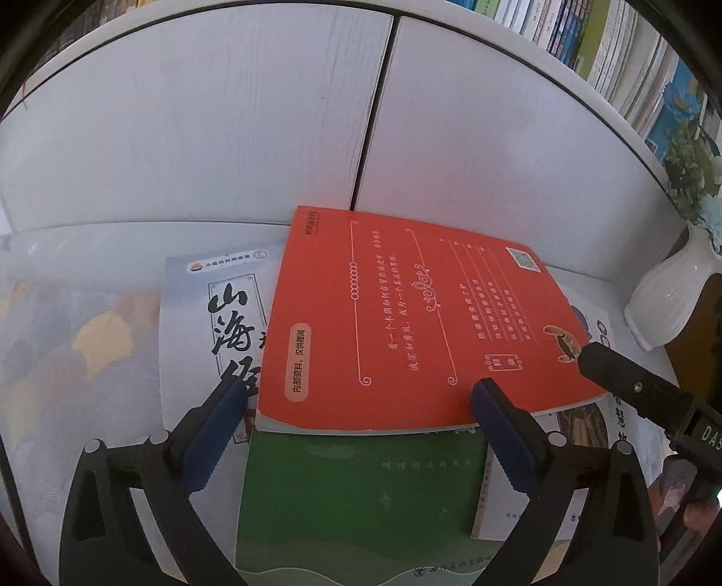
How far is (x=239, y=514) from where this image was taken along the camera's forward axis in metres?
0.074

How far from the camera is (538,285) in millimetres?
189

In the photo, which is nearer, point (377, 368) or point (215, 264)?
point (377, 368)

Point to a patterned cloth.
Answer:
(68, 361)

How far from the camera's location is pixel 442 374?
119mm

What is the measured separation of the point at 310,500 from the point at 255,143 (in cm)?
21.0

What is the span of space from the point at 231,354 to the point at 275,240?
95mm

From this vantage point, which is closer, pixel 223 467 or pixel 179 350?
pixel 223 467

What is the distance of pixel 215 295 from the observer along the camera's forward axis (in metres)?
0.144

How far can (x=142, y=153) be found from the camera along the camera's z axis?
0.145 meters

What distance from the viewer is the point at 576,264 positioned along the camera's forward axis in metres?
0.261

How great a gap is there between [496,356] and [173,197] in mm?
260

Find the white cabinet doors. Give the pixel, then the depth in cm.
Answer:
(271, 113), 14.7 cm

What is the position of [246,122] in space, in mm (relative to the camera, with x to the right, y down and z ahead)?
(-76, -123, 149)

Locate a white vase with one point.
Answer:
(668, 298)

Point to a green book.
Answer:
[361, 496]

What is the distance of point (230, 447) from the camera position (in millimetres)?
95

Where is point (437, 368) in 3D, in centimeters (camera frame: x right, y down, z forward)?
(3.6, 3.0, 12.1)

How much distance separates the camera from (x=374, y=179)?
0.635 ft

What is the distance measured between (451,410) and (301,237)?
0.442 ft

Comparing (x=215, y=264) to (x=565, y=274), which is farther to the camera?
(x=565, y=274)

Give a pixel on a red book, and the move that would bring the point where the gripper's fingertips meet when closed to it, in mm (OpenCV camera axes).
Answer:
(406, 325), offset (24, -24, 5)
